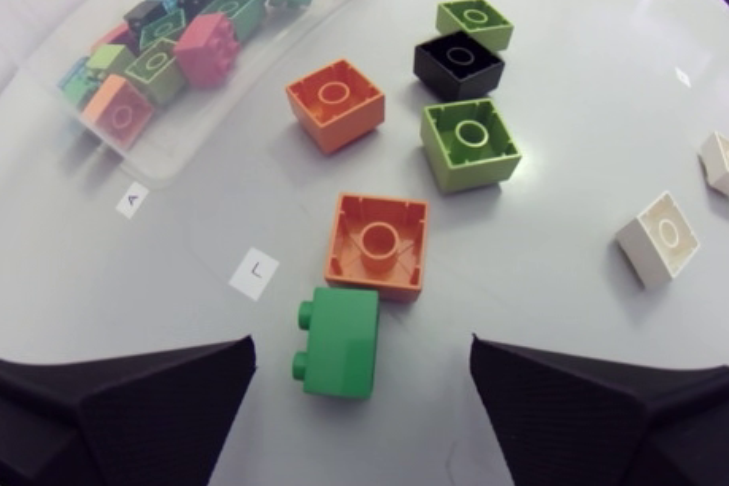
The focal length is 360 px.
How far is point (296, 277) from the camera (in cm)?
13.9
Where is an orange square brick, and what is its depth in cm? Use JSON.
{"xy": [380, 246], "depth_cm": 12.8}
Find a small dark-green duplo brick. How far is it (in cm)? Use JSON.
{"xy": [342, 345], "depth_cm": 9.9}
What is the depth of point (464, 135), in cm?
13.9
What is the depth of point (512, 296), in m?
0.13
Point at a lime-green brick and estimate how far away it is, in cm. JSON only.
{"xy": [470, 142], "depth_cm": 14.0}
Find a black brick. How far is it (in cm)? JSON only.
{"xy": [458, 62], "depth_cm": 14.5}
